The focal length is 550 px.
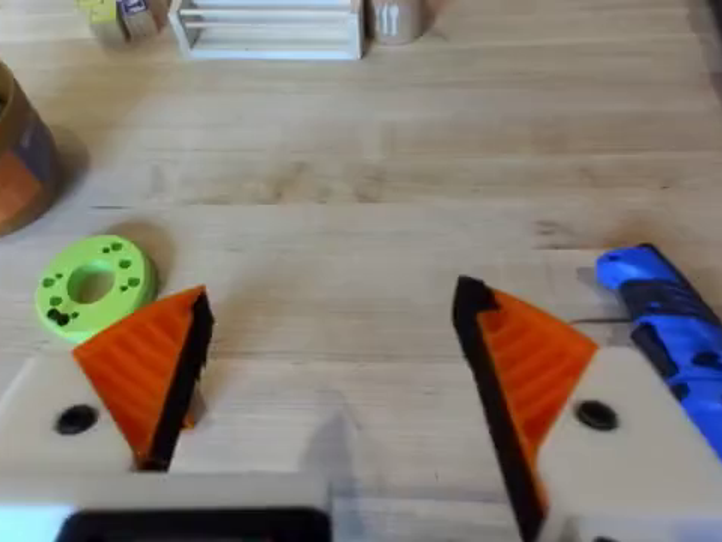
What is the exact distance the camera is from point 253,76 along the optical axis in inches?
19.67

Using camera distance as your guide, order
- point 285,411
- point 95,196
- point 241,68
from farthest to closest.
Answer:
point 241,68
point 95,196
point 285,411

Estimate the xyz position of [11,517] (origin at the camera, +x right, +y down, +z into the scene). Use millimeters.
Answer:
(-62, 44, 94)

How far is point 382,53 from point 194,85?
0.175 m

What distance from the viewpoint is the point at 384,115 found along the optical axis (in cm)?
47.4

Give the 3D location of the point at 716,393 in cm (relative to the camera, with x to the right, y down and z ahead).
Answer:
(20.3, 7.0, 33.3)

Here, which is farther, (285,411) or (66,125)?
(66,125)

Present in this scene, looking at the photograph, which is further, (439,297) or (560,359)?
(439,297)

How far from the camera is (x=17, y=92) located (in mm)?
392

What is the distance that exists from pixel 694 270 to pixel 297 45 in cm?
37.8

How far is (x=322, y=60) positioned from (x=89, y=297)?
0.954ft

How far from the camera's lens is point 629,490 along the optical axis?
10.2 cm

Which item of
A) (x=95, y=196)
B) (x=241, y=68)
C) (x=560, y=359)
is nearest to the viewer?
(x=560, y=359)

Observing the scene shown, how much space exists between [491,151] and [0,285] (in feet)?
1.330

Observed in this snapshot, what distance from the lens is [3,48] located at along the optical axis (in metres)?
0.529

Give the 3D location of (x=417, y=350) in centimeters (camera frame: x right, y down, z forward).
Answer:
(3.8, 5.5, 38.6)

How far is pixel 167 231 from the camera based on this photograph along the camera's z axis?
431mm

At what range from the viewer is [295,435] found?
364mm

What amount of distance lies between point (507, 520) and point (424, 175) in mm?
253

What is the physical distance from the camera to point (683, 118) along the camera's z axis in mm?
464

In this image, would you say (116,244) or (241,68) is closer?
(116,244)

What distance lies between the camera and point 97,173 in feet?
1.498

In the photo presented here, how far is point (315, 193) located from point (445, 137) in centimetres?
11.9
